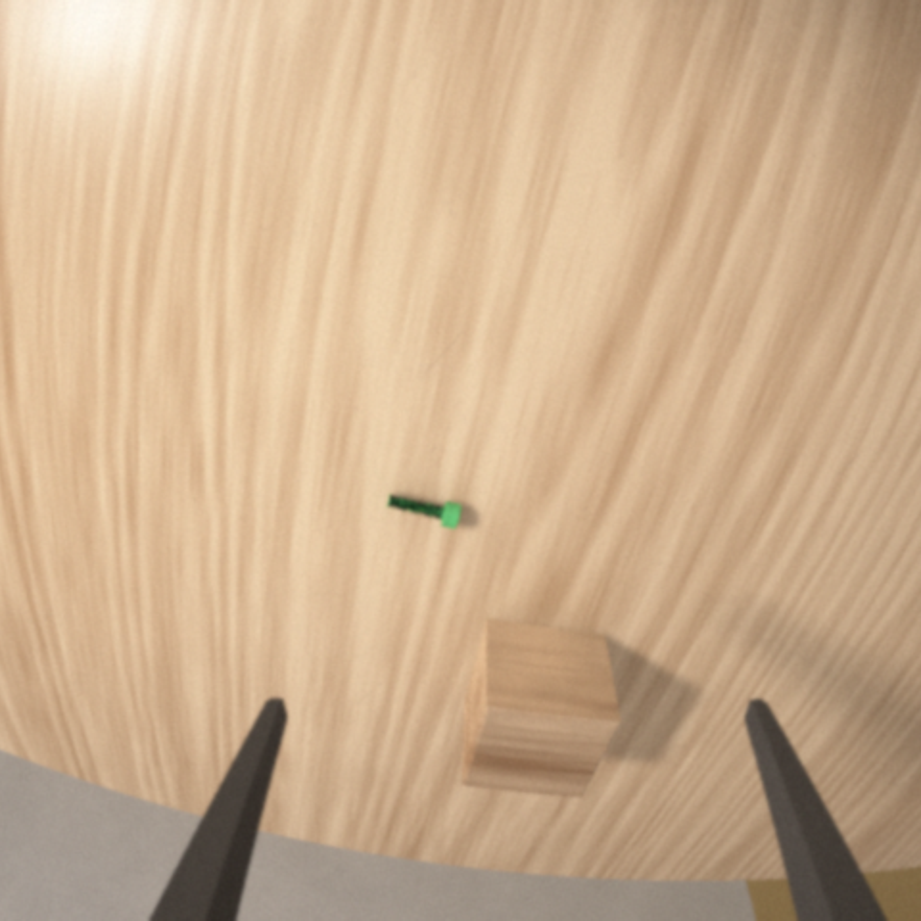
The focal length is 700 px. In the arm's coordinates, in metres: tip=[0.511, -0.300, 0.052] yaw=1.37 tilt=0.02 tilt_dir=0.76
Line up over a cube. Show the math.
Cube: at (538, 710)
Going straight down, the gripper lands at: (505, 403)
Error right in the picture ≈ 0.011 m
Error up in the picture ≈ -0.094 m
Picture right, in the arm's axes = (cos(yaw), sin(yaw)) = (cos(1.37), sin(1.37)) = (0.199, 0.980)
Picture up, in the arm's axes = (-sin(yaw), cos(yaw)) = (-0.980, 0.199)
Move = error right × picture right + error up × picture up = 0.011 × (0.199, 0.980) + (-0.094) × (-0.980, 0.199) = (0.094, -0.008) m
Goal = tip + move = (0.511, -0.300) + (0.094, -0.008) = (0.605, -0.308) m
Distance to move = √(0.094² + (-0.008)²) = 0.094 m
Lined up to begin with (within 0.02 m)? 0.094 ≥ 0.02, so no
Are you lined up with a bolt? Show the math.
Bolt: at (432, 511)
Going straight down, the gripper lands at: (505, 403)
Error right in the picture ≈ -0.025 m
Error up in the picture ≈ -0.038 m
Picture right, in the arm's axes = (cos(yaw), sin(yaw)) = (cos(1.37), sin(1.37)) = (0.199, 0.980)
Picture up, in the arm's axes = (-sin(yaw), cos(yaw)) = (-0.980, 0.199)
Move = error right × picture right + error up × picture up = -0.025 × (0.199, 0.980) + (-0.038) × (-0.980, 0.199) = (0.032, -0.032) m
Goal = tip + move = (0.511, -0.300) + (0.032, -0.032) = (0.543, -0.332) m
Distance to move = √(0.032² + (-0.032)²) = 0.045 m
Lined up (within 0.02 m)? 0.045 ≥ 0.02, so no
